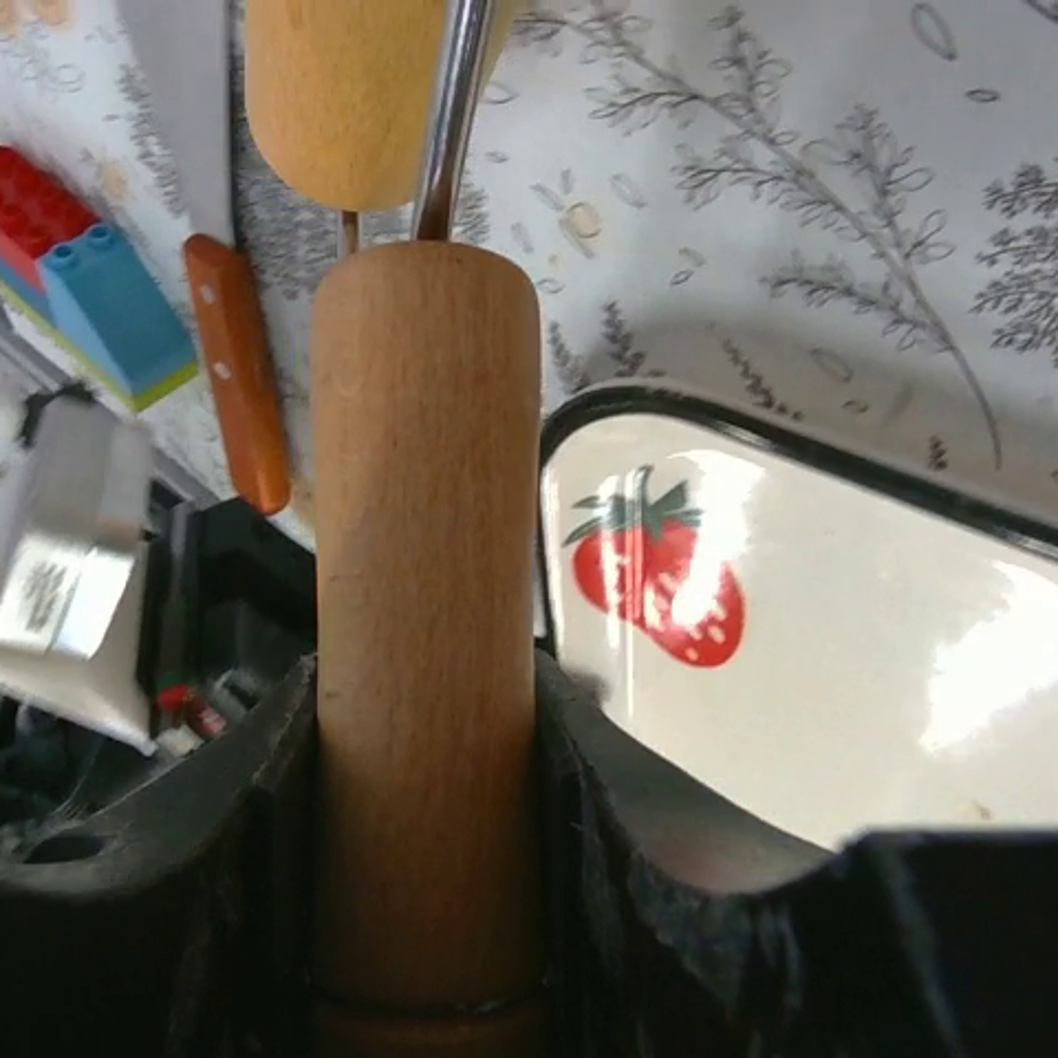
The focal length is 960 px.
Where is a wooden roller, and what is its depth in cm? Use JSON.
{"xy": [428, 353], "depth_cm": 11.2}
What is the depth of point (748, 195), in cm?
16.9
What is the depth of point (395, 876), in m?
0.107
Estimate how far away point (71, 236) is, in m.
0.359
